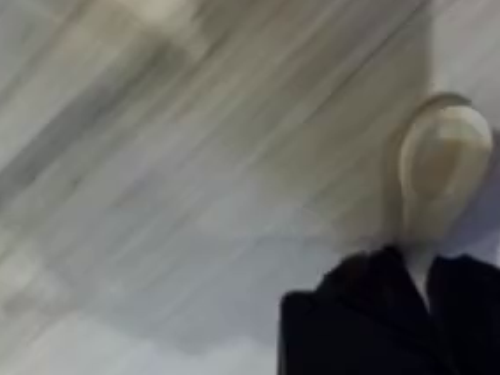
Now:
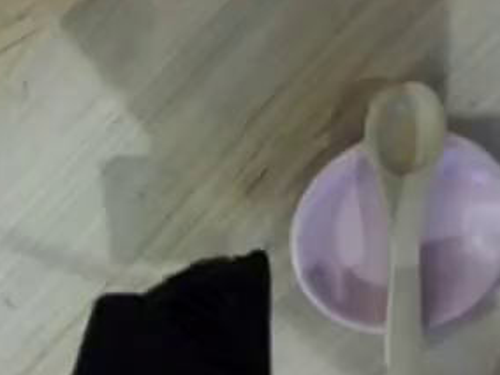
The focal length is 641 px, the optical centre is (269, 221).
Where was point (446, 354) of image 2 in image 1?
out of view
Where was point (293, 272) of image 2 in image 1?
out of view
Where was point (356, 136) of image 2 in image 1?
out of view
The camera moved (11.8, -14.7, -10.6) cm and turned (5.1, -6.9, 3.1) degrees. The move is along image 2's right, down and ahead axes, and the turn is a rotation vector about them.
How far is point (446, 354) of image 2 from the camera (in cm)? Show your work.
In image 1: out of view, so can't triangulate
Depth by eye ≈ 26.0 cm
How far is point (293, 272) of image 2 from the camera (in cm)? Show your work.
In image 1: out of view, so can't triangulate
Depth by eye ≈ 23.7 cm
